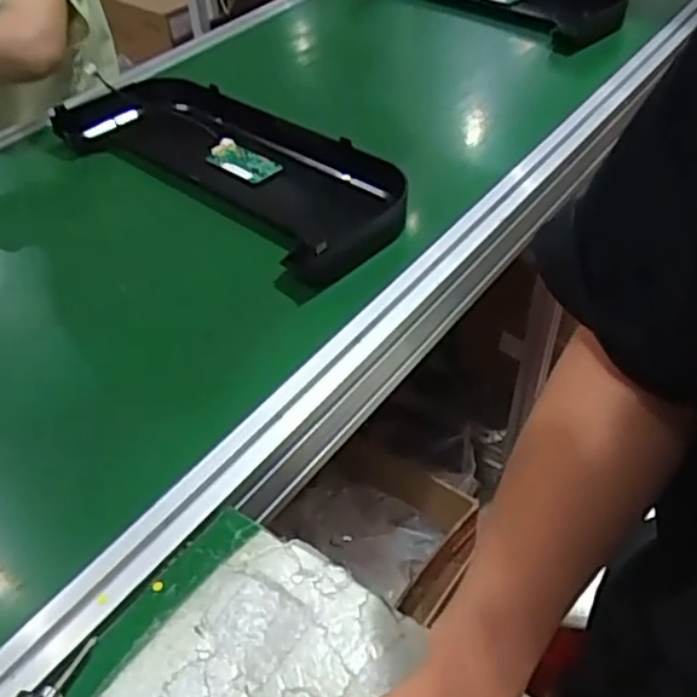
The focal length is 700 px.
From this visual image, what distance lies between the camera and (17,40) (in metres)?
0.895

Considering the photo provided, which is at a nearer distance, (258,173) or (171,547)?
(171,547)

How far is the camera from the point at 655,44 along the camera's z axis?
107.5cm

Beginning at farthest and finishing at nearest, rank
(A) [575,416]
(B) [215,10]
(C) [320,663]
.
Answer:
(B) [215,10]
(C) [320,663]
(A) [575,416]

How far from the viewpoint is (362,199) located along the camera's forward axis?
791mm

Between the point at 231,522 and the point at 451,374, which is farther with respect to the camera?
the point at 451,374

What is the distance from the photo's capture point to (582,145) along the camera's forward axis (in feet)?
2.922

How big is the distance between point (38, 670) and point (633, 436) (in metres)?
0.382

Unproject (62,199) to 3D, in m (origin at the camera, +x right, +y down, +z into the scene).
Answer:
(-0.351, -0.183, 0.856)

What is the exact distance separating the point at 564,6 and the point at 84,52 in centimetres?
73.7

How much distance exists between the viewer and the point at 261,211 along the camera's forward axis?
787 millimetres

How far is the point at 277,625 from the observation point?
0.444 metres

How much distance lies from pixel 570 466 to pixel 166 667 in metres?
0.274

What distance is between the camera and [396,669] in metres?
0.419

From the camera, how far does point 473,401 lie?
59.04 inches

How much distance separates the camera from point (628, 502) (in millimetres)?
338

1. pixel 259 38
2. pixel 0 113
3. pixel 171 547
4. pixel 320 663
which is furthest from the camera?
pixel 259 38

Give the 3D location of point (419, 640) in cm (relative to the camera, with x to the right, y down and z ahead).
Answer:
(4.4, 18.1, 43.1)

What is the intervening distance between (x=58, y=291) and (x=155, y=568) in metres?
0.386

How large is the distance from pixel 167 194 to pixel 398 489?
0.632 metres

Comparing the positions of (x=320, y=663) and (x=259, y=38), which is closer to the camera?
(x=320, y=663)

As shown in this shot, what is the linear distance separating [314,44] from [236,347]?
2.098ft

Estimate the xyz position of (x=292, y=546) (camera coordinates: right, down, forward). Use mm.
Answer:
(-39, 139, 488)
